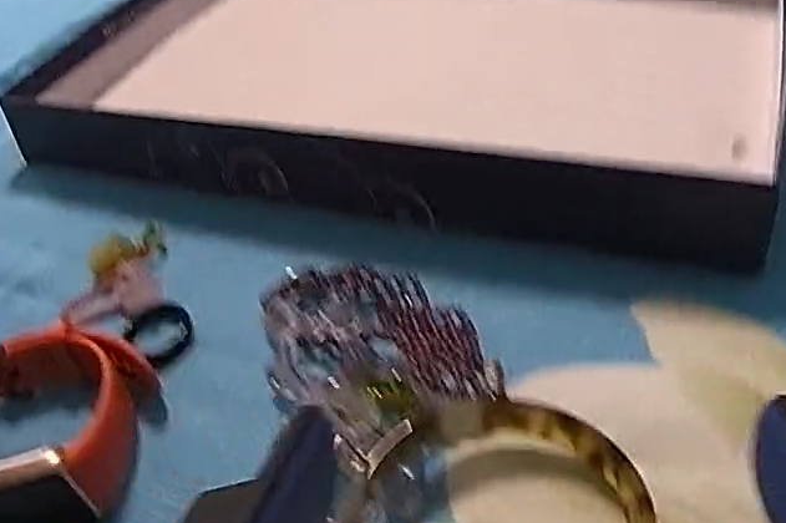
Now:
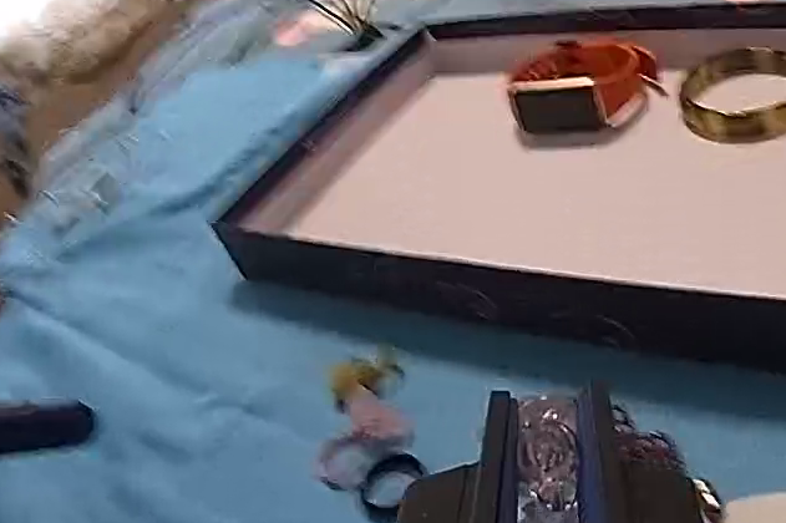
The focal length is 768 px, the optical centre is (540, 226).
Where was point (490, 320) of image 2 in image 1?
[278, 195]
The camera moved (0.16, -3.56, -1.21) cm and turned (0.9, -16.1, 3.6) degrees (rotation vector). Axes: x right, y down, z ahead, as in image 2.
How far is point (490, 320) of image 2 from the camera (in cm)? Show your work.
Same point in image 1: (278, 195)
Lens distortion: too large to triangulate
Estimated depth ≈ 26.3 cm
